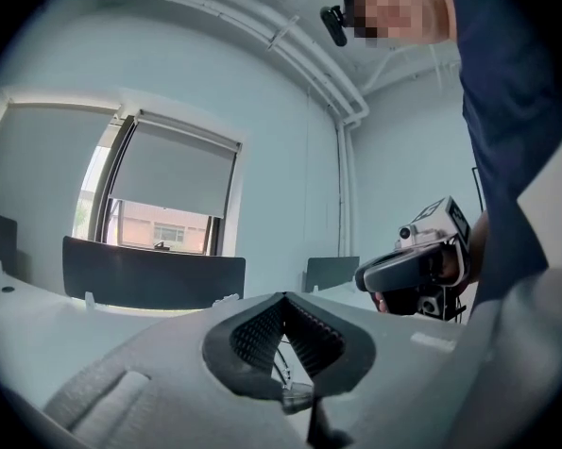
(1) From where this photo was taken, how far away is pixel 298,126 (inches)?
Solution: ~45.9 inches
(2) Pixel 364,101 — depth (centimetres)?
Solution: ~128.4 centimetres
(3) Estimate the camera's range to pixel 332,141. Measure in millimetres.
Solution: ~1538 millimetres
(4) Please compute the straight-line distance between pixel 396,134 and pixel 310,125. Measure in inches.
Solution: ~43.2 inches
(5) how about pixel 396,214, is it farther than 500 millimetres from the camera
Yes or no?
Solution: Yes
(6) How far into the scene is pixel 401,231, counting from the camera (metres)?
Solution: ~0.172 metres
